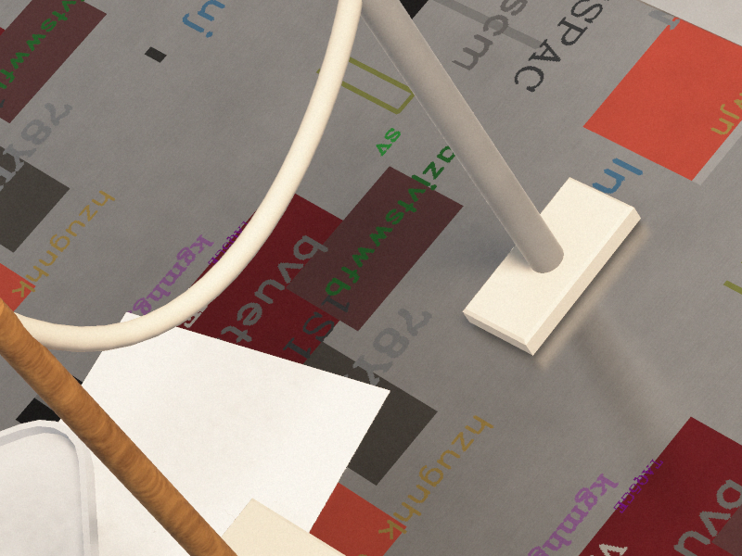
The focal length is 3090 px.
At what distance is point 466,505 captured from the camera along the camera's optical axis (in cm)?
170.2

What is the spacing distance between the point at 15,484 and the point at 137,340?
0.331 metres

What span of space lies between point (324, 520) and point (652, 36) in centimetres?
35.4

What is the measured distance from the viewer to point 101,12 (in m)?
2.053

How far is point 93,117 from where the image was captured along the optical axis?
2.000m

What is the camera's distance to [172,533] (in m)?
1.616

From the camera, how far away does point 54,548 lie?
1804 mm

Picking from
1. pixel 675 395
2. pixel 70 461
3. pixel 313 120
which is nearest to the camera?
pixel 313 120

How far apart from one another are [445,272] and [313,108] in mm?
252

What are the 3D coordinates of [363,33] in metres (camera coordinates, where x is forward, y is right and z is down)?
(1.939, -0.005, -0.153)

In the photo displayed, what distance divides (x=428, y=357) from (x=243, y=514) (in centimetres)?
14.0

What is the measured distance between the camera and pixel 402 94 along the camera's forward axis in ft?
6.220

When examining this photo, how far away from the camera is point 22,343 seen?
148.3cm

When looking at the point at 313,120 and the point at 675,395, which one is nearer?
the point at 313,120

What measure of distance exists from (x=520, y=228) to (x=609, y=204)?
69mm

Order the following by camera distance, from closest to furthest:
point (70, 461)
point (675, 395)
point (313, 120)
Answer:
point (313, 120) → point (675, 395) → point (70, 461)

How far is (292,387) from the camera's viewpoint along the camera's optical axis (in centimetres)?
180.1

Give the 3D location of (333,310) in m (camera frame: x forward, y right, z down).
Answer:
(1.821, -0.022, 0.019)

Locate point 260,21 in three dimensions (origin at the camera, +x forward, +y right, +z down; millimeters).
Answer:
(1984, -71, -165)

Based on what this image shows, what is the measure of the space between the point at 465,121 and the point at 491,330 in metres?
0.156

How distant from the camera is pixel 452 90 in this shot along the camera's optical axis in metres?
1.631

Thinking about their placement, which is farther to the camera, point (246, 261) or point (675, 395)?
point (675, 395)

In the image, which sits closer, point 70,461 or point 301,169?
point 301,169
